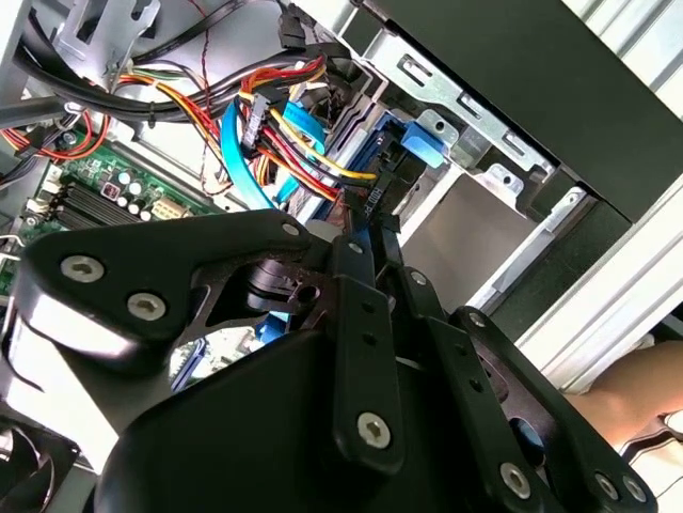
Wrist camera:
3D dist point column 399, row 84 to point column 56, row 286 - 4.8 inches
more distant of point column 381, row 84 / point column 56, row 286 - point column 381, row 84
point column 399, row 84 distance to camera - 5.7 inches
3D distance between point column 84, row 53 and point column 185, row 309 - 9.2 inches
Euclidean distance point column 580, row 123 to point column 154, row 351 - 6.1 inches
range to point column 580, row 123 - 5.9 inches
